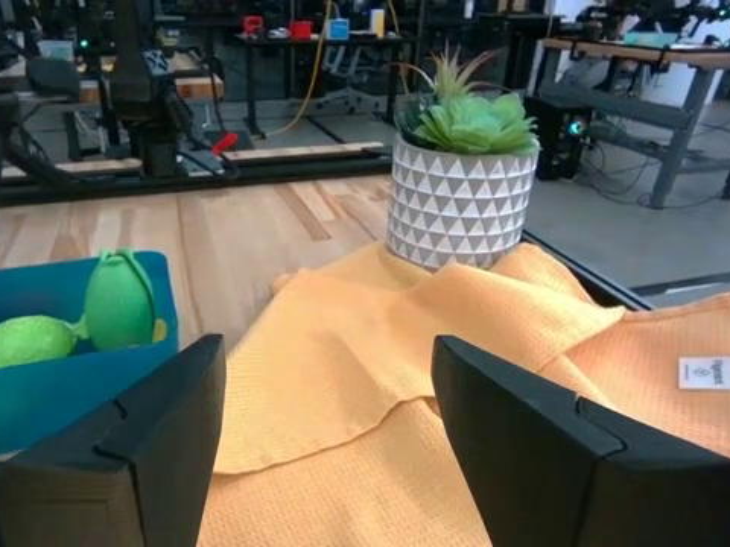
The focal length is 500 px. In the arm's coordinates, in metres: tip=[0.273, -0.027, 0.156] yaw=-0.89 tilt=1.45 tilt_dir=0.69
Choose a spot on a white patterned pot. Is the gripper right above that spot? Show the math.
White patterned pot: at (466, 173)
Where the gripper would land: below the picture
Offset right in the picture ≈ 0.131 m
Offset up in the picture ≈ 0.322 m
Picture right, in the arm's axes = (cos(yaw), sin(yaw)) = (cos(-0.89), sin(-0.89)) = (0.629, -0.777)
Picture up, in the arm's axes = (-sin(yaw), cos(yaw)) = (0.777, 0.629)
Move = offset right * picture right + offset up * picture up = 0.131 * (0.629, -0.777) + 0.322 * (0.777, 0.629) = (0.333, 0.101) m
New position = tip + move = (0.273, -0.027) + (0.333, 0.101) = (0.606, 0.074) m
Length of the move = sqrt(0.333^2 + 0.101^2) = 0.348 m
Lined up (within 0.02 m)? 0.348 >= 0.02, so no
